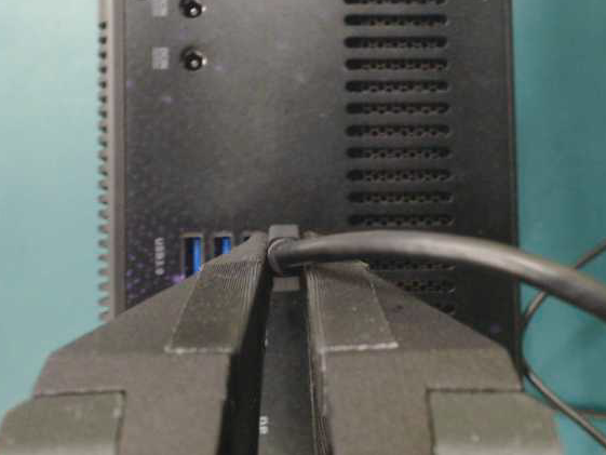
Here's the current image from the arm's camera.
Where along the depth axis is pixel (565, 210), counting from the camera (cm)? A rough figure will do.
36 cm
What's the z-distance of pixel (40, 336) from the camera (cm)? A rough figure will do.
36 cm
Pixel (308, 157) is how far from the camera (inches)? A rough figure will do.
8 in
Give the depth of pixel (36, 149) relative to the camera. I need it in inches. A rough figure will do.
14 in
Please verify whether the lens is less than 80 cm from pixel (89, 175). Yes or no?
yes
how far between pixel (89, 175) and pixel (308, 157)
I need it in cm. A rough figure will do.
19 cm
